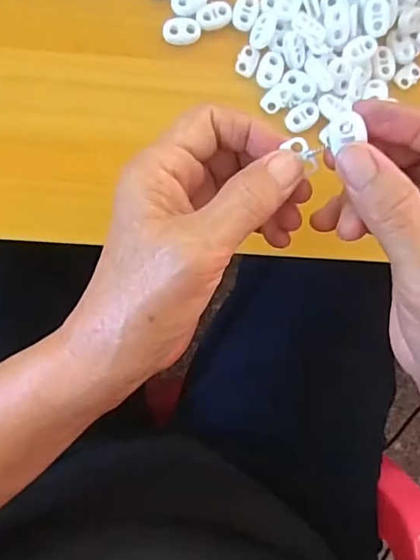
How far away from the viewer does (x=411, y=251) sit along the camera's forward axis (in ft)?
0.665

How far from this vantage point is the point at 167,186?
0.213 m

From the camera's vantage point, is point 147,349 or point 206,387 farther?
point 206,387

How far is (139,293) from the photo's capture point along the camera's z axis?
20.3 cm

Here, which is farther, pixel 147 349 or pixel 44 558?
pixel 44 558

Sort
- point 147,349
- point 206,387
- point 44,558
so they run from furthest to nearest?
point 206,387
point 44,558
point 147,349

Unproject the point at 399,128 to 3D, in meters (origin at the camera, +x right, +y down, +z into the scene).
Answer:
(0.078, -0.062, 0.209)

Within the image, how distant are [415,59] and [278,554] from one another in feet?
1.087

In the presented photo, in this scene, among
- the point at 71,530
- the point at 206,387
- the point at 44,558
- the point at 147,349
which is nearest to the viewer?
the point at 147,349

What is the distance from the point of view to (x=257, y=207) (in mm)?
205

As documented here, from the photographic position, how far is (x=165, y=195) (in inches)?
8.36

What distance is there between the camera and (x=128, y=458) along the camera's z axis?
395mm

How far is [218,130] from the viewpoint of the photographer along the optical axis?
0.223 m

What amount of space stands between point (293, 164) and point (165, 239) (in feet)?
0.218

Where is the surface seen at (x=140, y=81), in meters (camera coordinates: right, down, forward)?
(-0.044, -0.124, 0.310)

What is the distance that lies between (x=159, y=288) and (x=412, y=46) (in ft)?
0.804

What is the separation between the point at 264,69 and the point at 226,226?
0.156 m

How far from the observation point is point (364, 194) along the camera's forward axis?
21.1 centimetres

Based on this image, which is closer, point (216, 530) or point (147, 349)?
point (147, 349)

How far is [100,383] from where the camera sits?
8.48 inches

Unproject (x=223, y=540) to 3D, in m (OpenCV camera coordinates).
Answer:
(0.009, 0.167, 0.342)

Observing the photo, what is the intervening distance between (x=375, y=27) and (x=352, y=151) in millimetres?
144

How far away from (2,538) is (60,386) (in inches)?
6.65
